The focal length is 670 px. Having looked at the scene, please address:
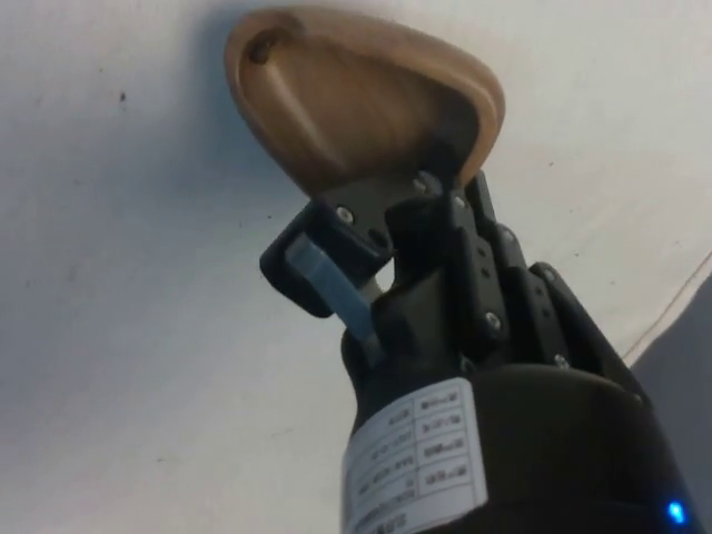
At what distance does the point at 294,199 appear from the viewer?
309 mm

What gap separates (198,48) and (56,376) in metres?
0.181

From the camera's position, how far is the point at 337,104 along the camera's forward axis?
0.229 metres

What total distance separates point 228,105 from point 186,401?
0.604ft

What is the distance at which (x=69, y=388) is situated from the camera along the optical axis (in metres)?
0.343

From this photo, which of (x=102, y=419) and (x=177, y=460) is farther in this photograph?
(x=177, y=460)

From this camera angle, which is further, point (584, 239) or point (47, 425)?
point (584, 239)

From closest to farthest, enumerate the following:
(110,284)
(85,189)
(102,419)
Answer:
1. (85,189)
2. (110,284)
3. (102,419)

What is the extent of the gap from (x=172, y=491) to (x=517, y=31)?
339 mm

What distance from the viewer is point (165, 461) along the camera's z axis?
412 millimetres

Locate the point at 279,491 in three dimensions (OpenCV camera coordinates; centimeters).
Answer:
(-5.6, 15.1, 48.4)

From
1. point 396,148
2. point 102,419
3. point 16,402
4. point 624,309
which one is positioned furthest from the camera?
point 624,309

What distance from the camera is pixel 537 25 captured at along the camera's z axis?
0.950 ft

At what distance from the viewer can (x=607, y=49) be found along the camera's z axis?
1.022 feet

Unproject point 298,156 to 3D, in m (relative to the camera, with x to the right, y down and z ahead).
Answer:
(-0.021, -0.044, 0.241)

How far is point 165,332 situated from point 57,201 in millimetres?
92

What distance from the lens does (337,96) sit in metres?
0.227

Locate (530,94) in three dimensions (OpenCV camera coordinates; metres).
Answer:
(0.079, -0.085, 0.314)

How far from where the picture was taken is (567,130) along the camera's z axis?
13.29 inches

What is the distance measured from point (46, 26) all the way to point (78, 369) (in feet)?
0.569

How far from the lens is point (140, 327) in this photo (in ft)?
1.085

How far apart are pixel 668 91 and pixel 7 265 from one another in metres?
0.319

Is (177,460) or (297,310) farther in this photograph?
(177,460)
